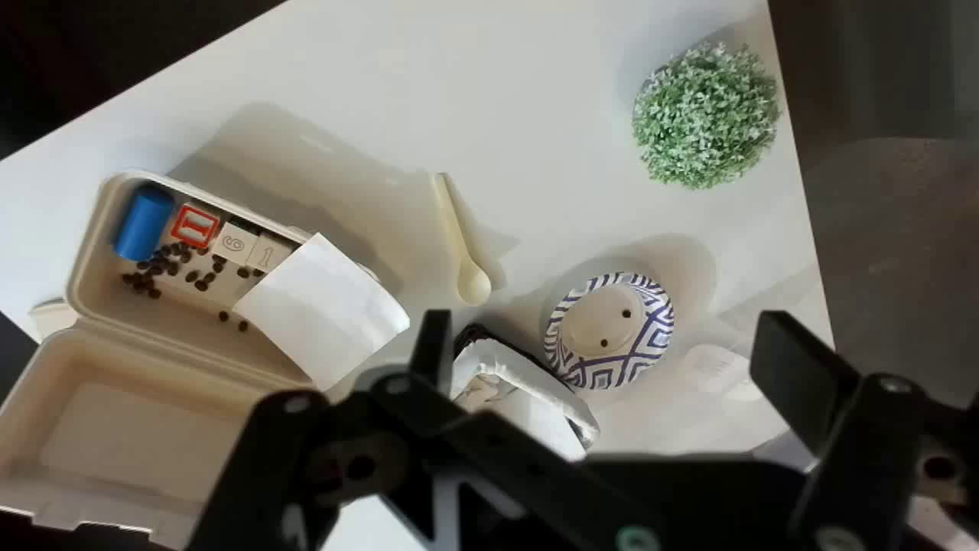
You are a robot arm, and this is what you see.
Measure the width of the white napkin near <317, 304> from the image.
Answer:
Around 12.4 cm.
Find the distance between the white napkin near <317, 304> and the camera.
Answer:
Around 53.4 cm.
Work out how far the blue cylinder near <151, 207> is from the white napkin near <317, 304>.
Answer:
Around 16.0 cm.
